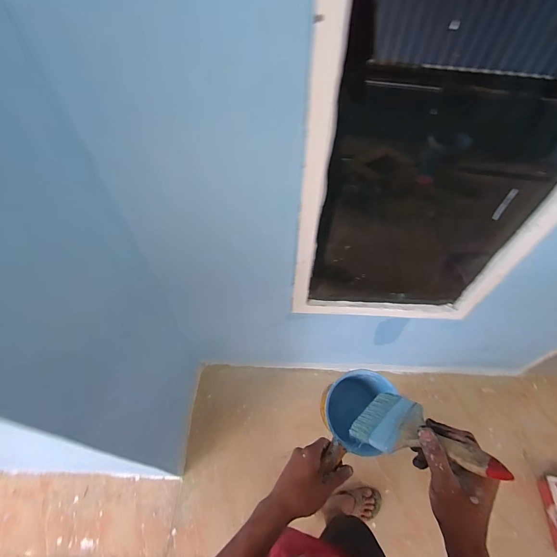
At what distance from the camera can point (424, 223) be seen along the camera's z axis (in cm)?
231.3

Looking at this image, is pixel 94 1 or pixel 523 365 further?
pixel 523 365

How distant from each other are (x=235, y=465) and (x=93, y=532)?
0.605 metres

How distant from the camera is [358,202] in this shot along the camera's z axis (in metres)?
2.395

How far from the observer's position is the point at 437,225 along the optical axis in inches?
88.48

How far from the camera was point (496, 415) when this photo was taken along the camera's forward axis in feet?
4.671

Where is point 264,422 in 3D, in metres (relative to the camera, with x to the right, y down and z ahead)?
(-0.067, 0.697, 1.465)

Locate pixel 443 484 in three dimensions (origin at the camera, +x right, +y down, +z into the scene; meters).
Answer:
(0.198, 0.246, 0.361)

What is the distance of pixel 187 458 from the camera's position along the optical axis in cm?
136.2

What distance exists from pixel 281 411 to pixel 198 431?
0.403 m

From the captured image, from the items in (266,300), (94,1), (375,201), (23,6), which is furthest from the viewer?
(375,201)

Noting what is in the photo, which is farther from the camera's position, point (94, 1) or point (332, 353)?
point (332, 353)

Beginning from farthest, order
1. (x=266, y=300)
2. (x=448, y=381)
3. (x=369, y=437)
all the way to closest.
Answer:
(x=448, y=381) > (x=266, y=300) > (x=369, y=437)

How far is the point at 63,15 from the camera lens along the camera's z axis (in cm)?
58.3

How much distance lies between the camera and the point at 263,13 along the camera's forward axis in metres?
0.722

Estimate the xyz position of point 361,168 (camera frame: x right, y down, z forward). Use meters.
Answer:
(0.623, -0.829, 2.266)

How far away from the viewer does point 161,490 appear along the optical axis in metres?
1.295

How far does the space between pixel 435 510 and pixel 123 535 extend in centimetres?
139.6

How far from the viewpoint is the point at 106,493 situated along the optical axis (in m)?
1.293

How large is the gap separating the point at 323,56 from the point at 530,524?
5.713 ft

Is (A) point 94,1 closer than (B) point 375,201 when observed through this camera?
Yes

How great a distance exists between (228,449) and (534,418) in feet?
4.724

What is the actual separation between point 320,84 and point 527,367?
168.7 centimetres
